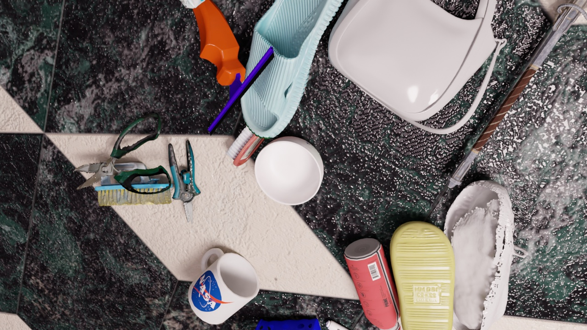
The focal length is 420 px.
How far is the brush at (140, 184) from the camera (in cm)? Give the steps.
Edge pixels: (94, 188), (171, 186)
Actual span parallel to the image plane ≈ 13.4 cm
Span in the image = √((171 − 94)² + (188 − 186)²) = 77 px
Distance from the camera = focal length × actual span ÷ span in the image = 420 × 13.4 ÷ 77 = 73.1 cm
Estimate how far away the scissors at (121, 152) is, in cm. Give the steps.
Edge pixels: (74, 170), (165, 171)
Actual span parallel to the image plane ≈ 15.3 cm
Span in the image = √((165 − 74)² + (171 − 170)²) = 91 px
Distance from the camera = focal length × actual span ÷ span in the image = 420 × 15.3 ÷ 91 = 70.6 cm
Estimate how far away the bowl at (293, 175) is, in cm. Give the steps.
Edge pixels: (254, 169), (324, 170)
Actual span parallel to the image plane ≈ 10.8 cm
Span in the image = √((324 − 254)² + (170 − 169)²) = 70 px
Distance from the camera = focal length × actual span ÷ span in the image = 420 × 10.8 ÷ 70 = 64.8 cm
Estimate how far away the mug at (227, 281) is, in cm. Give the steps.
Edge pixels: (190, 307), (248, 261)
Actual span parallel to the image plane ≈ 13.2 cm
Span in the image = √((248 − 190)² + (307 − 261)²) = 74 px
Distance from the camera = focal length × actual span ÷ span in the image = 420 × 13.2 ÷ 74 = 74.9 cm
